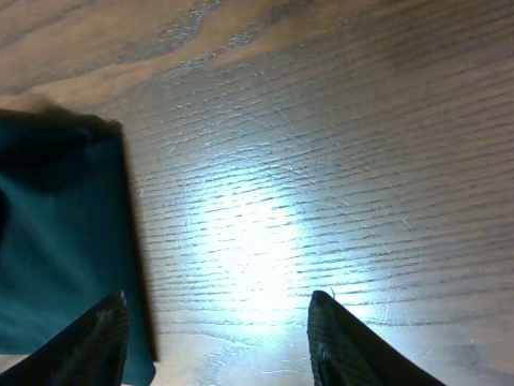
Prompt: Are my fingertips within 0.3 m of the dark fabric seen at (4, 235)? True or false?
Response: true

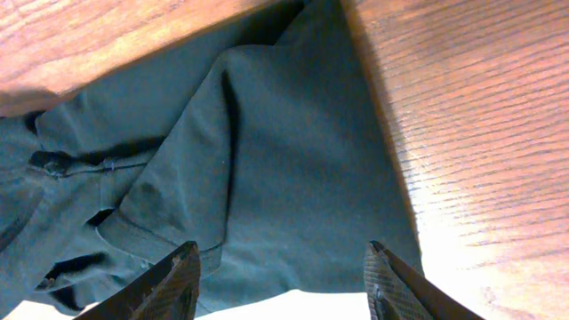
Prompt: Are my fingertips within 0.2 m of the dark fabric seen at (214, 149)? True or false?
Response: true

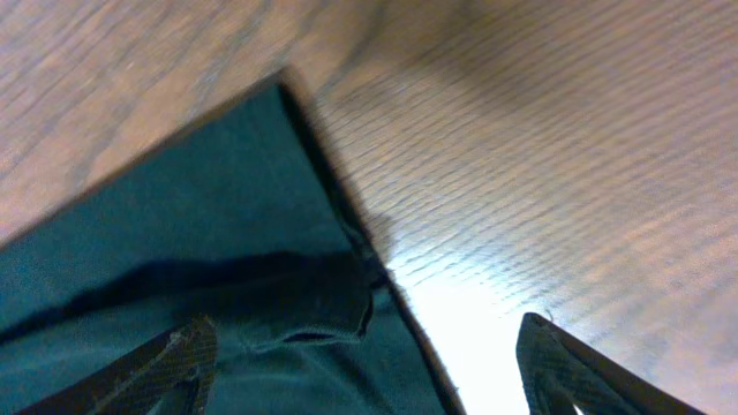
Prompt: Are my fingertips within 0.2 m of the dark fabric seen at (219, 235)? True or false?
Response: true

